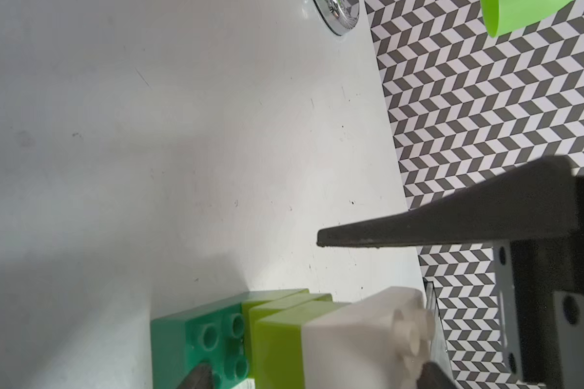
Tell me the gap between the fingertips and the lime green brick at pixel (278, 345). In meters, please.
0.016
